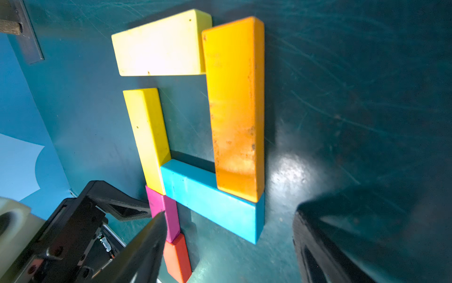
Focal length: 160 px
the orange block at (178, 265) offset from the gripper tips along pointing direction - 3.7 centimeters
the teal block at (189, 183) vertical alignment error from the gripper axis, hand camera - up 0.4 centimeters
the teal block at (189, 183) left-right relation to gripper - left
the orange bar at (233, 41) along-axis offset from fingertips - 2.1 centimeters
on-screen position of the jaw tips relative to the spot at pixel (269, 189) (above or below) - below
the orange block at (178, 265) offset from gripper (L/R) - left 5.5 centimeters
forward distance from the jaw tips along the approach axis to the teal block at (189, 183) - 3.1 centimeters
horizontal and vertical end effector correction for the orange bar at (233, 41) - right 0.3 centimeters, up 9.1 centimeters
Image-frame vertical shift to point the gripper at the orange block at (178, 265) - down
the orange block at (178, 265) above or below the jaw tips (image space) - below
